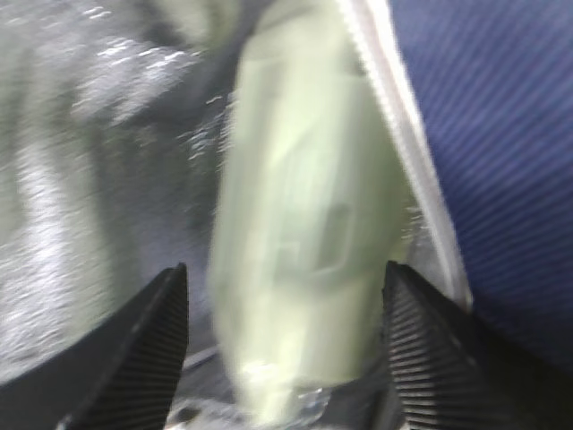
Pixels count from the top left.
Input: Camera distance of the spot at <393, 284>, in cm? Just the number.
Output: 11.0
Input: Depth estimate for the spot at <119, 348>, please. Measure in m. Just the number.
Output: 0.078
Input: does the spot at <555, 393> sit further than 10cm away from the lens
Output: No
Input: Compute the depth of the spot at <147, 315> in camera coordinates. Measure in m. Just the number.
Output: 0.090
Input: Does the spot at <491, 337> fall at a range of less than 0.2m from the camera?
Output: Yes
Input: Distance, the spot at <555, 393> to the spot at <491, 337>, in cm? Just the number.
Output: 1.9
